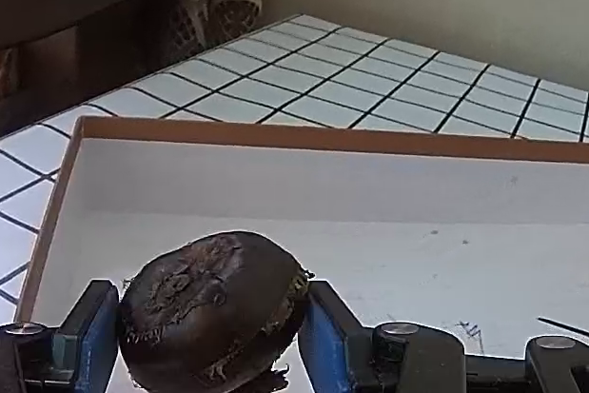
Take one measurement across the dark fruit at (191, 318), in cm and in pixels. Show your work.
True size ≈ 3.4 cm
Opposite edges: (120, 318), (304, 318)
Size in pixels = 304 − 120 = 184 px
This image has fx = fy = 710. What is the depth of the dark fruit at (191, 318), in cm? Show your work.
Distance from the camera = focal length × true size ÷ size in pixels = 710 × 3.4 ÷ 184 = 13.1 cm
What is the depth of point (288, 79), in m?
0.506
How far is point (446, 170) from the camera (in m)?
0.318
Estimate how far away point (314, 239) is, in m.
0.308
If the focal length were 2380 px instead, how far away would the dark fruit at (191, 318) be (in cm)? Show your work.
Distance from the camera = focal length × true size ÷ size in pixels = 2380 × 3.4 ÷ 184 = 44.0 cm
